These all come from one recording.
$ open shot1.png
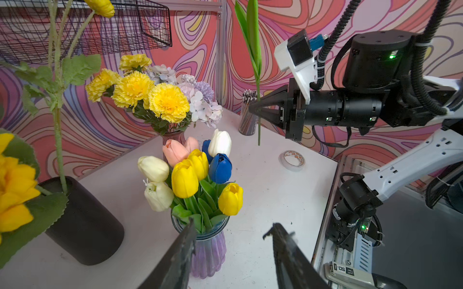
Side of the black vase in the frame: left.
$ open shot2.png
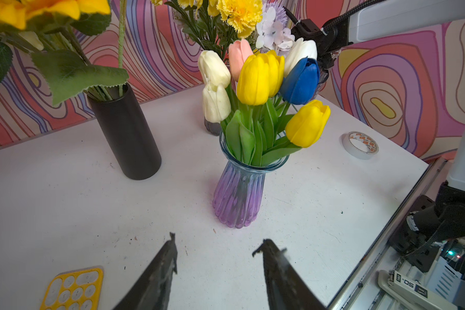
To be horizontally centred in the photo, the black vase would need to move right.
